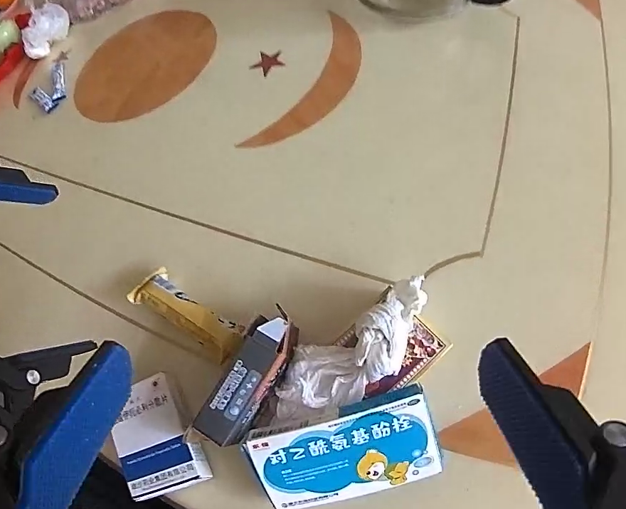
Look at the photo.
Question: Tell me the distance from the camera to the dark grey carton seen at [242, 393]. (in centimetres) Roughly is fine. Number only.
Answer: 25

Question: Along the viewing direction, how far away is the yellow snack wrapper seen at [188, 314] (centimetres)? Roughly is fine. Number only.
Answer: 30

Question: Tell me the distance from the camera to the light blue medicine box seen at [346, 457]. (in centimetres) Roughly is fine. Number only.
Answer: 24

